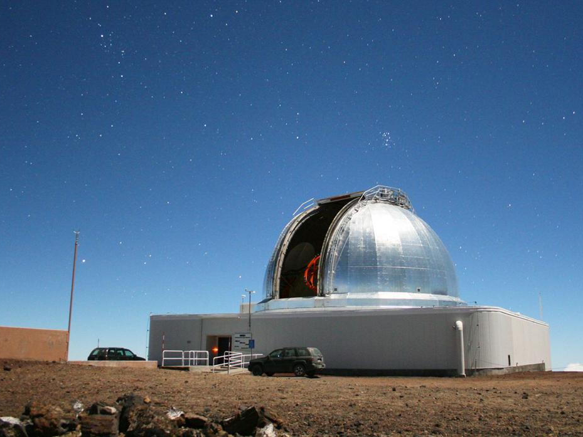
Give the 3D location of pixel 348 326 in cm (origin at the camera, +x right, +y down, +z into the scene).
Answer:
(242, 460, 2569)

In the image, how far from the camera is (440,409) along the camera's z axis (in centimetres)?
1215

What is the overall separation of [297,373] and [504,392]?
884 centimetres

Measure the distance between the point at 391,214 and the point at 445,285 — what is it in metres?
4.48

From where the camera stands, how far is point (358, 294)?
27.9m

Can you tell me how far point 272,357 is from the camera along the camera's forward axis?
23216 millimetres

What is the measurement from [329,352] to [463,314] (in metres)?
5.90

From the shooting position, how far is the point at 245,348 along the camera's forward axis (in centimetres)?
2853

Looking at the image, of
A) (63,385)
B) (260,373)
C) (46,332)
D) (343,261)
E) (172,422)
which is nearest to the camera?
(172,422)

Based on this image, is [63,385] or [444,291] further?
[444,291]

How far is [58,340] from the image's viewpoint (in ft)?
66.3

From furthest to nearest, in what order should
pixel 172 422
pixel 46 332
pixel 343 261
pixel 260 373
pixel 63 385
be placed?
pixel 343 261, pixel 260 373, pixel 46 332, pixel 63 385, pixel 172 422

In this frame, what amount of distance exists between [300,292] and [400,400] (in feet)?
63.2

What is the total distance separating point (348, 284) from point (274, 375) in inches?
257

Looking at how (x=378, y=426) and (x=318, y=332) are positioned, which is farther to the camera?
(x=318, y=332)

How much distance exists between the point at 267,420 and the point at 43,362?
1050cm

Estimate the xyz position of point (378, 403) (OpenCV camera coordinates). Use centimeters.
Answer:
(183, 389, 1274)

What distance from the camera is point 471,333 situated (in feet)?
77.7

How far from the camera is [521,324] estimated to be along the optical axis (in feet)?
89.5

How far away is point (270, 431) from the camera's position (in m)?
10.3

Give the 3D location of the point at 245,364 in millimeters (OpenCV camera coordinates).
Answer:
(-2070, 6663, 27897)

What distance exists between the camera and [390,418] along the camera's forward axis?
11.2m

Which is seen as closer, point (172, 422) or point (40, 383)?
point (172, 422)
